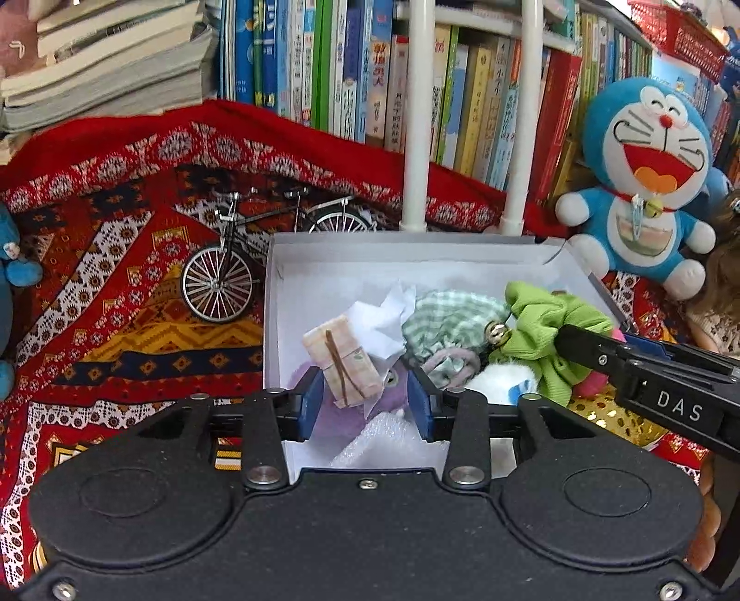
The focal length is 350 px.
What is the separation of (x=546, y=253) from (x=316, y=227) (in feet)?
0.753

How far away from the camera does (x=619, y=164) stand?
0.888 feet

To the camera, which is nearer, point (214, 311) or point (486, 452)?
point (486, 452)

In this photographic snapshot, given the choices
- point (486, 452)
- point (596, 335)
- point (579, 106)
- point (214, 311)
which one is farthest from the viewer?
point (579, 106)

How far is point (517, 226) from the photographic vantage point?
0.318 m

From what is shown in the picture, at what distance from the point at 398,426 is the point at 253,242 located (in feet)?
0.656

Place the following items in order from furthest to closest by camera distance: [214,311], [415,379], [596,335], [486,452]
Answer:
[214,311] → [596,335] → [415,379] → [486,452]

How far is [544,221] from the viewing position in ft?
1.162

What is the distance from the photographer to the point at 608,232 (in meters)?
0.317

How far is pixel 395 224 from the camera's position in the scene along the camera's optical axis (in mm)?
308

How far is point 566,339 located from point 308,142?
23.2 centimetres

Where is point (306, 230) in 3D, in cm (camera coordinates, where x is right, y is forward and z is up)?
(-5.2, 28.8, 5.2)

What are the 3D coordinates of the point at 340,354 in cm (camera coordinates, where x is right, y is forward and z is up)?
(-1.3, 16.9, -3.1)

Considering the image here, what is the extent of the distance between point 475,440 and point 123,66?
28.4 cm

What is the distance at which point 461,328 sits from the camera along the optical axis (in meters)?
0.195

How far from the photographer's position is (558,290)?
288mm

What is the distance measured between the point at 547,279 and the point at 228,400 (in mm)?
293

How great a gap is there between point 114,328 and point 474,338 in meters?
0.300

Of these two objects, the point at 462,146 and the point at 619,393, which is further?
the point at 462,146

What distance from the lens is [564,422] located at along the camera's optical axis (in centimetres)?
8.1

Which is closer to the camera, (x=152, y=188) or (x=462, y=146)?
(x=152, y=188)

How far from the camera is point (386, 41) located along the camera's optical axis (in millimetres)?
241

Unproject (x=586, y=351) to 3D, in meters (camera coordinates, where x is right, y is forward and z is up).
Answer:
(0.114, 0.153, -0.031)
